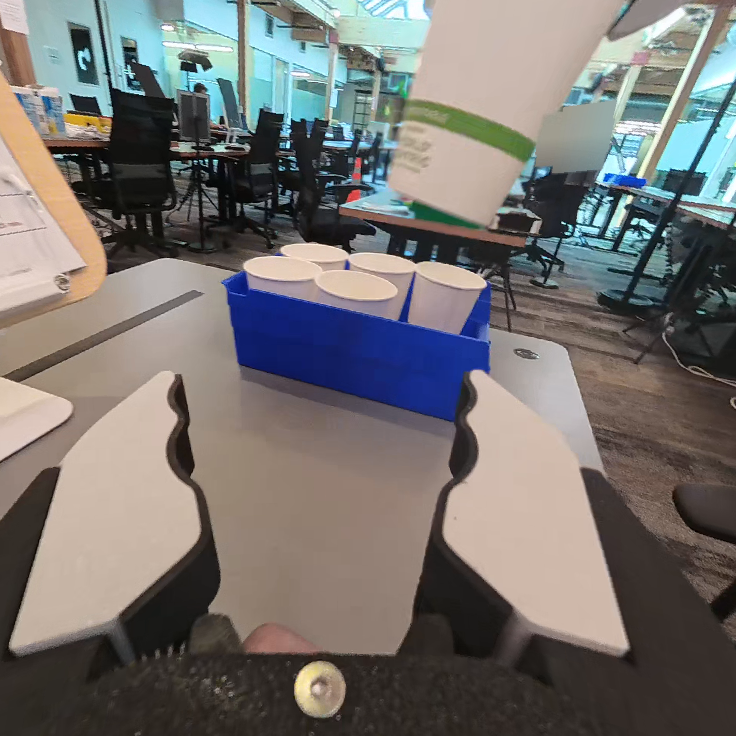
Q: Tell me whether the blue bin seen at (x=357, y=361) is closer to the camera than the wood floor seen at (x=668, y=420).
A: yes
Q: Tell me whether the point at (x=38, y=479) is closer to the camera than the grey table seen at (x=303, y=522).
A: yes
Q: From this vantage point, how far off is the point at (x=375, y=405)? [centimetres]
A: 46.0 cm or so.
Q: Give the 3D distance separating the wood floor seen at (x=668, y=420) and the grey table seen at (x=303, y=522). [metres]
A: ~2.308 m
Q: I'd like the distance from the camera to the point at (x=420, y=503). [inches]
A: The depth is 13.4 in.
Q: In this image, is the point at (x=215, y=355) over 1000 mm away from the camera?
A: no
